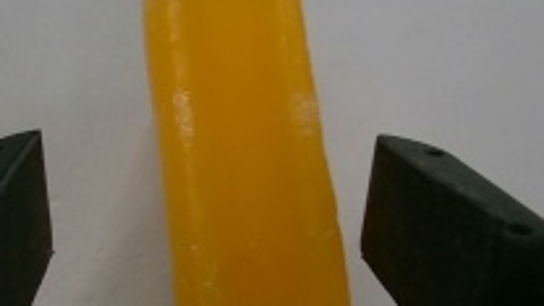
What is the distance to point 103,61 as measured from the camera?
16.6 cm

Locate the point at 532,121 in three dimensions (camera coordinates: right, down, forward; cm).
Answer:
(7.6, -0.9, 18.6)

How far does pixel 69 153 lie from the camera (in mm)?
158

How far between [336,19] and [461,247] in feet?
0.357

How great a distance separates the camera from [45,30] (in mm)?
166

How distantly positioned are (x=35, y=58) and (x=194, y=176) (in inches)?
3.72

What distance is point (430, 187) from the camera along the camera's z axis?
3.78 inches

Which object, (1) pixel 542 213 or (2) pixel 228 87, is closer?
(2) pixel 228 87

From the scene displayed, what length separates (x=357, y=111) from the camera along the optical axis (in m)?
0.176

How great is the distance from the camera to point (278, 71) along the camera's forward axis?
0.335 ft

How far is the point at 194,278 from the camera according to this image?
0.303ft

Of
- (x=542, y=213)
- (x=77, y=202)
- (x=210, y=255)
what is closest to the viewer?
(x=210, y=255)

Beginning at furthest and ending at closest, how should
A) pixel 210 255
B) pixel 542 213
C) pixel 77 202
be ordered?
pixel 542 213 → pixel 77 202 → pixel 210 255

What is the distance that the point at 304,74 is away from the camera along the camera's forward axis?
4.07 inches

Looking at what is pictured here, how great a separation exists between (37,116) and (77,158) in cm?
1.7

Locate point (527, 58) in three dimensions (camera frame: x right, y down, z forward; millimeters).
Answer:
(76, -28, 190)

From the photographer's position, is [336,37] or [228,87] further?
[336,37]

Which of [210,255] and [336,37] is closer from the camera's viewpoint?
[210,255]

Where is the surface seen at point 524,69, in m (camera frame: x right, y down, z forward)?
(0.075, -0.025, 0.189)

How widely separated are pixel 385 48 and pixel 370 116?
0.073 feet

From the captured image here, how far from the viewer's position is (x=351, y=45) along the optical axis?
7.12 inches

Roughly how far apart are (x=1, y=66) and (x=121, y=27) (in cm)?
3.8
